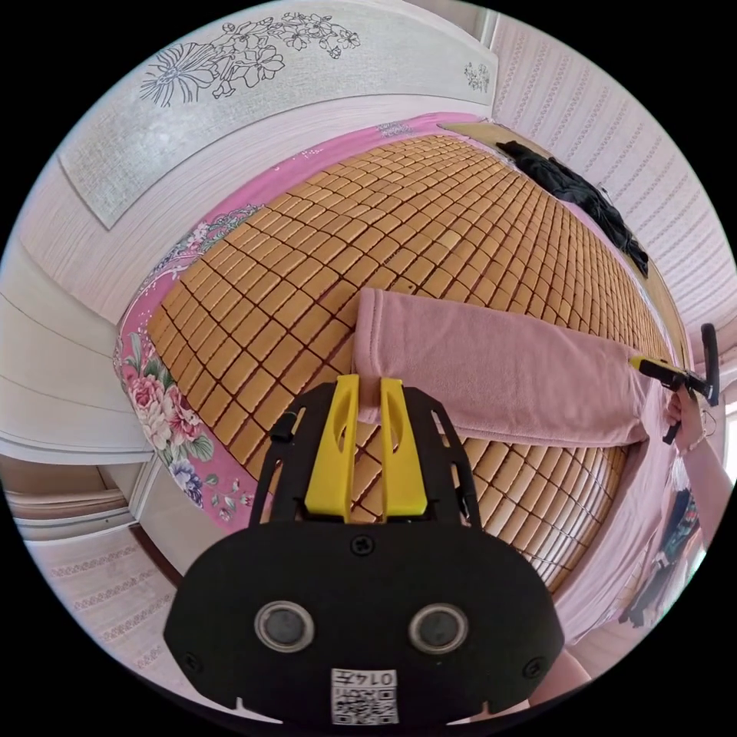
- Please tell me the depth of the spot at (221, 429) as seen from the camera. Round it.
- 7 inches
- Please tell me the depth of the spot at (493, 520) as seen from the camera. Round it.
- 6 inches
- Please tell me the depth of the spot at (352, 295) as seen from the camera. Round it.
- 8 inches
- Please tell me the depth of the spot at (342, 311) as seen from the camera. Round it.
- 8 inches
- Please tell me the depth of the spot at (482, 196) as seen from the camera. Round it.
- 11 inches
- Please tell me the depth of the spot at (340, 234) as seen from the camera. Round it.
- 9 inches
